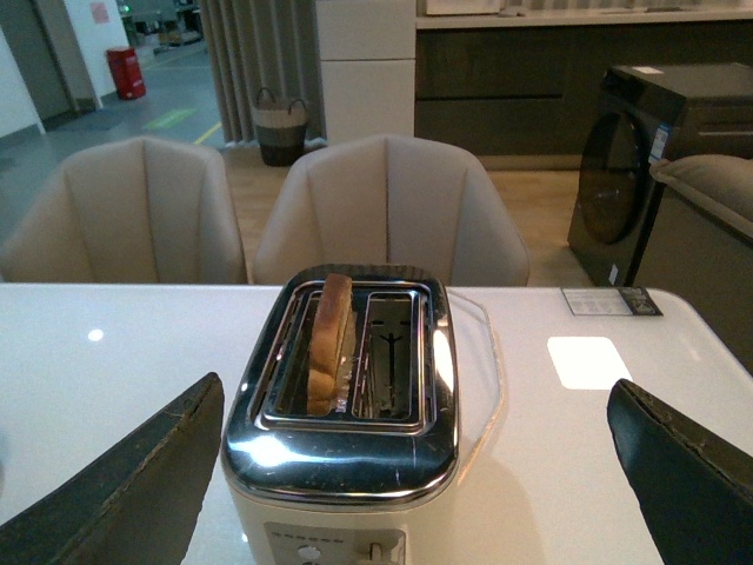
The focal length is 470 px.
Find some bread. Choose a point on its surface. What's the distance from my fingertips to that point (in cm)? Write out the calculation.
Where the fingertips would meet: at (413, 393), depth ~ 10.0 cm
Bread: at (333, 311), depth ~ 34.5 cm
Ahead = object depth - fingertip depth = 34.5 - 10.0 = 24.5 cm
Right of the fingertips ~ -4.0 cm
Down from the fingertips ~ -0.5 cm
Total distance = sqrt(ahead**2 + right**2 + down**2) = sqrt(24.5**2 + (-4.0)**2 + (-0.5)**2) = 24.8 cm
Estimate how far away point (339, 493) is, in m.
0.265
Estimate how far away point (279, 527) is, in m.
0.282
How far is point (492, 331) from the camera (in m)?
0.670
